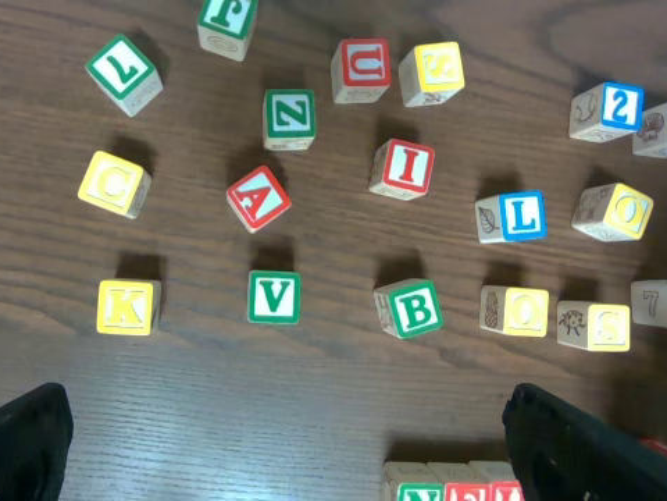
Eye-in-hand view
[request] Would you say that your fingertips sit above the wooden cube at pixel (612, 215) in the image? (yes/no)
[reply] No.
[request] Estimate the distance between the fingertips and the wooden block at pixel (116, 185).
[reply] 0.202 m.
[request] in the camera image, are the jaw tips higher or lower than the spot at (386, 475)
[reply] Higher.
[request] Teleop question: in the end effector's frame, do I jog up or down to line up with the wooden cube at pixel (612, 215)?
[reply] Down.
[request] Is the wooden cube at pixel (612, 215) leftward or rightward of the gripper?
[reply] Right.
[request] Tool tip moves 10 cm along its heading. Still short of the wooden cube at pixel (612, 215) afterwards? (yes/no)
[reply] Yes.
